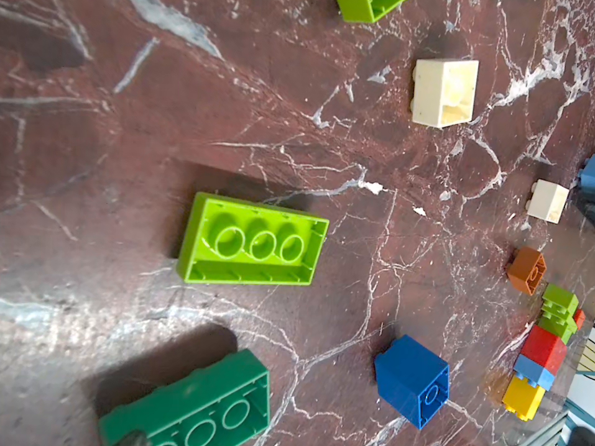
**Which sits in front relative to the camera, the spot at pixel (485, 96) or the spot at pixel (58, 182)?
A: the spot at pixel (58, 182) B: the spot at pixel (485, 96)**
A

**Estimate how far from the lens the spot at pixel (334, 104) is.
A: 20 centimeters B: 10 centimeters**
A

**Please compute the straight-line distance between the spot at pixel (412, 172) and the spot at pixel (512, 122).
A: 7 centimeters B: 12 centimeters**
B

